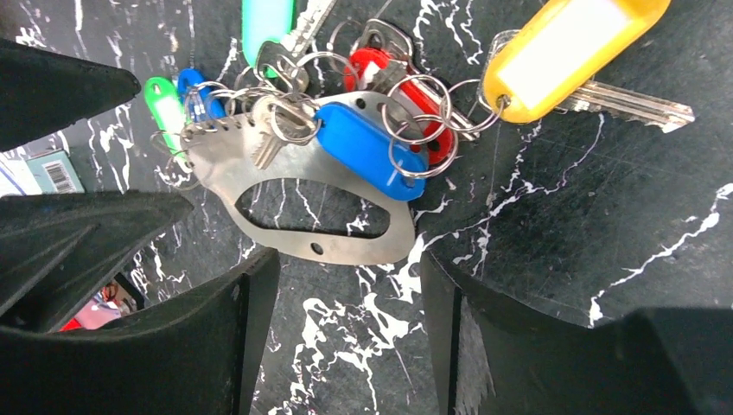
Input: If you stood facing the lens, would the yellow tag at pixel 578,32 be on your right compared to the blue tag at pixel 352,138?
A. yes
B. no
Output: B. no
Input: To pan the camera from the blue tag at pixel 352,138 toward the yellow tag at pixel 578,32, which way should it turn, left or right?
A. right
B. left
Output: A. right
